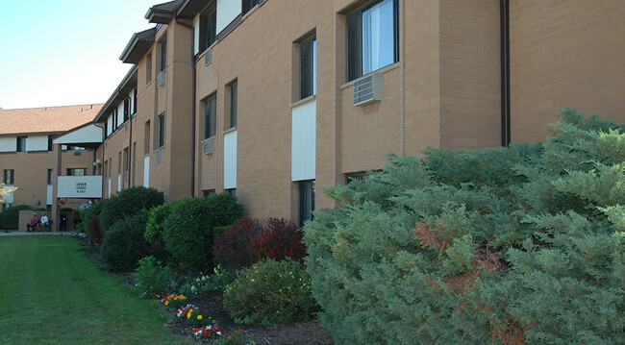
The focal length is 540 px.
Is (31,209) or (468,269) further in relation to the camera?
(31,209)

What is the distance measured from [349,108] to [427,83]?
233cm

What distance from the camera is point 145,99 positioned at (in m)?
25.8

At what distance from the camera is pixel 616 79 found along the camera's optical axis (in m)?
6.74

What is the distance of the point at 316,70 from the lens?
11273mm

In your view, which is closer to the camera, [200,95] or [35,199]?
[200,95]

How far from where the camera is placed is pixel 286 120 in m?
12.7

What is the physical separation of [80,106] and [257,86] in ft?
155

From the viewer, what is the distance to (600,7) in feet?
23.0

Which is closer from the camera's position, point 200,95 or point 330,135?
point 330,135

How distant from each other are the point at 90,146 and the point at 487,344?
48338mm

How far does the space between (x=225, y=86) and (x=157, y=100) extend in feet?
25.8

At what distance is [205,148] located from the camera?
61.2 ft

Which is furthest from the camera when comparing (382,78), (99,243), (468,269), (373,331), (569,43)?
(99,243)

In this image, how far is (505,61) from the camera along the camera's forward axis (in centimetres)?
828

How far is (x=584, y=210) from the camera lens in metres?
3.65

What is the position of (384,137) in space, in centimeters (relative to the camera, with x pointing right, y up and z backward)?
(121, 59, -906)

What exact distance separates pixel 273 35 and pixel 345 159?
4.85 meters

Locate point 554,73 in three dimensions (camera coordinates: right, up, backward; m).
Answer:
(3.40, 1.39, -7.54)

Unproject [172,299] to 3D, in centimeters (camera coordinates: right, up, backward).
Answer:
(-241, -218, -922)

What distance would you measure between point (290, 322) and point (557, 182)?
5.34 metres

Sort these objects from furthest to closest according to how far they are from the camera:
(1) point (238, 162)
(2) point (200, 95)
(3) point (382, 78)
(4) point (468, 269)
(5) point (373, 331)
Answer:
1. (2) point (200, 95)
2. (1) point (238, 162)
3. (3) point (382, 78)
4. (5) point (373, 331)
5. (4) point (468, 269)

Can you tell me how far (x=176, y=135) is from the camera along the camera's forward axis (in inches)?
807
